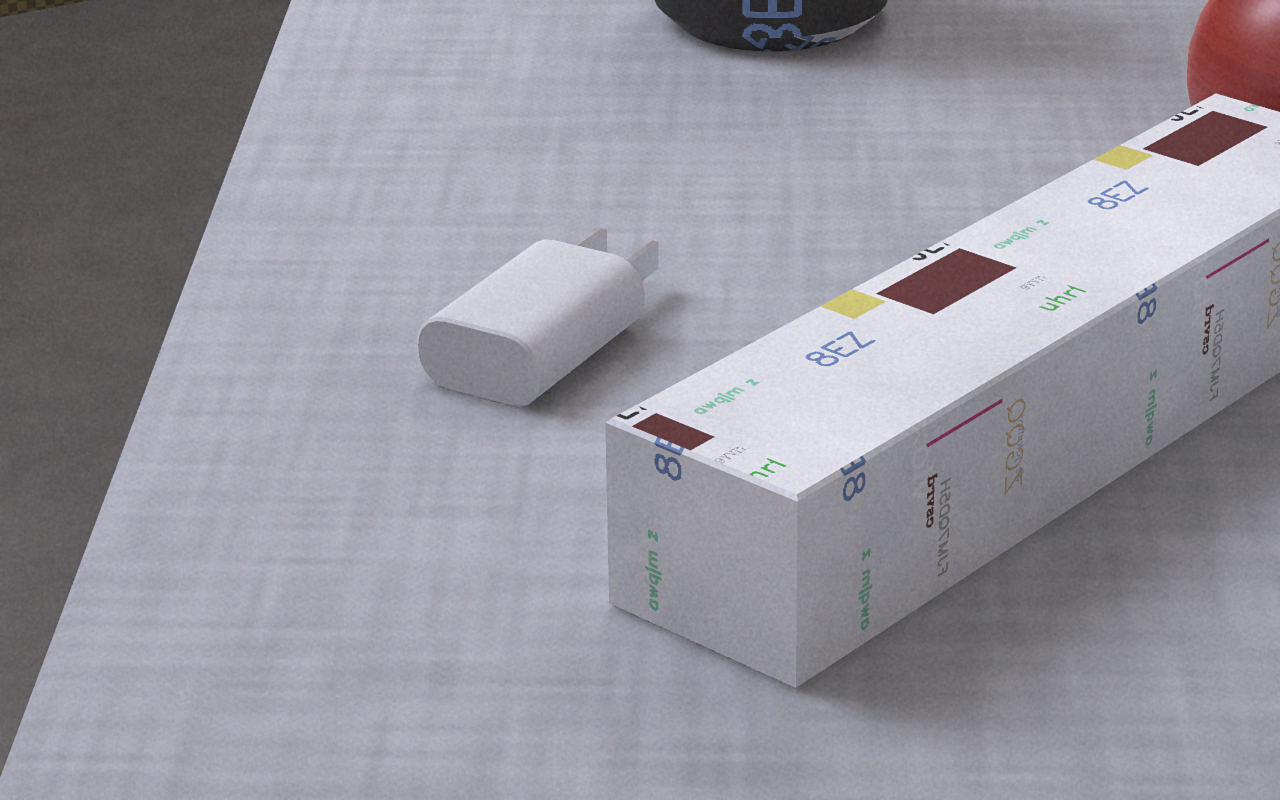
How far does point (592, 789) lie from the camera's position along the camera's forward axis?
1.795 ft

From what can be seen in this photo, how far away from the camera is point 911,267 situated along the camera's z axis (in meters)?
0.632

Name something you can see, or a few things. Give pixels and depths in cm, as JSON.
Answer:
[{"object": "box", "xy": [952, 400], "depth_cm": 58.4}]

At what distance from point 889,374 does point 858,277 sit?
0.126 metres

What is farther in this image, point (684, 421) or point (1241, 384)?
point (1241, 384)

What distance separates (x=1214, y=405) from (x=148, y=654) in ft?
0.710

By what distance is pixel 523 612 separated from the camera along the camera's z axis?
0.597 metres

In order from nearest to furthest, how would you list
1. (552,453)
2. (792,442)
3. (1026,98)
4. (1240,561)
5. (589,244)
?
(792,442), (1240,561), (552,453), (589,244), (1026,98)

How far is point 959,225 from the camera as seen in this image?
74.0cm

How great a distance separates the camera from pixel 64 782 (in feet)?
1.808

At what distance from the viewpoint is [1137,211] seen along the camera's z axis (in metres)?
0.653

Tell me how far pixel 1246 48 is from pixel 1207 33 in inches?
0.57

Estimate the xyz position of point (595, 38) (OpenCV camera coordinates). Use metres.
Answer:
(-0.011, -0.091, 0.842)

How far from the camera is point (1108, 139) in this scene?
781 mm

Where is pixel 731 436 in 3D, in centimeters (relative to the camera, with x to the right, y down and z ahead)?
(1.6, 0.6, 57.4)

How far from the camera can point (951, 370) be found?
595 mm

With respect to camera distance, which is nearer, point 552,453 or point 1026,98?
point 552,453

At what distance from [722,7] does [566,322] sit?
0.179 meters
